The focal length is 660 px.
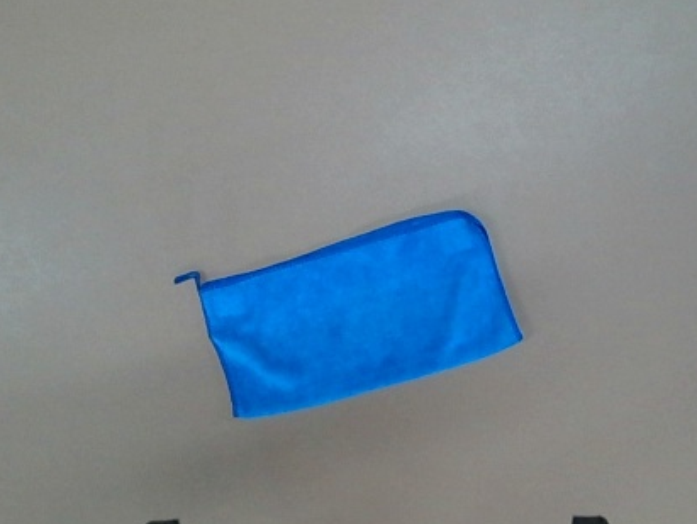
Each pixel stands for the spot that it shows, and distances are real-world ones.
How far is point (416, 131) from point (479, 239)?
0.120 m

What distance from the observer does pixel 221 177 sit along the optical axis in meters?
0.658

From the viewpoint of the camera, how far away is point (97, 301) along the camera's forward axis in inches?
27.04

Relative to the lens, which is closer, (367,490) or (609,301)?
(609,301)

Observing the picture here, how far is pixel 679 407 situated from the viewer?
24.37 inches

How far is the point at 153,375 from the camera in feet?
2.254

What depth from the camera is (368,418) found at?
66.2cm

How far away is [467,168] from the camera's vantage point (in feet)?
2.055

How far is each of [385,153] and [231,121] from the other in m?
0.151

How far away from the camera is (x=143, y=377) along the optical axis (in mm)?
689

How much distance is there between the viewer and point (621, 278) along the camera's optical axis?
615 millimetres

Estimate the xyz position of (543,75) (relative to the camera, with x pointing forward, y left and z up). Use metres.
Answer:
(0.607, -0.183, 0.176)

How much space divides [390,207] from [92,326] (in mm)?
325

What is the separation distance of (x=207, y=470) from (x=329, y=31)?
0.455 m

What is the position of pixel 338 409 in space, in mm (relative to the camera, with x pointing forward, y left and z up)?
(666, 9, -150)

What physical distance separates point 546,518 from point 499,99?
0.424 m

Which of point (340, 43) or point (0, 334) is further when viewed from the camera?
point (0, 334)

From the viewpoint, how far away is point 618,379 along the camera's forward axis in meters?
0.624

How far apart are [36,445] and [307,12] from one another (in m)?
0.517

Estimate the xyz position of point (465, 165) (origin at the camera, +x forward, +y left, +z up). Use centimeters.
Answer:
(62.6, -11.3, 9.3)
